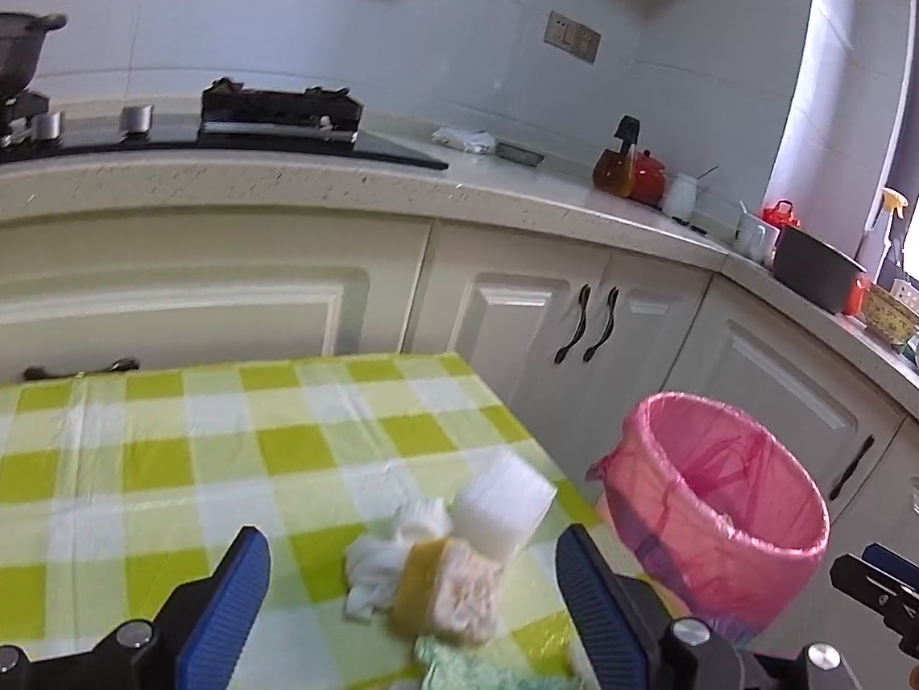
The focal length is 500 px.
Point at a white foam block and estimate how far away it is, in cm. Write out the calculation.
Position in the image: (505, 509)
Opposite edges: (467, 482), (534, 532)
Apparent size = √((534 − 467)² + (532 − 482)²) = 84 px
Physical size ≈ 5.3 cm
Distance = focal length × physical size ÷ apparent size = 500 × 5.3 ÷ 84 = 31.5 cm
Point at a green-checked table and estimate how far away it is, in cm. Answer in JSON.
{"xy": [14, 492], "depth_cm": 27.9}
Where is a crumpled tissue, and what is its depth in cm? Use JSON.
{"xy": [392, 557], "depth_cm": 27.2}
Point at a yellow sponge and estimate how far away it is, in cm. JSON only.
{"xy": [453, 589], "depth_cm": 25.0}
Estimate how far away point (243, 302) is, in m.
0.47
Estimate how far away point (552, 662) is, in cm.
28.2
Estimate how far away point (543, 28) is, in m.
0.90
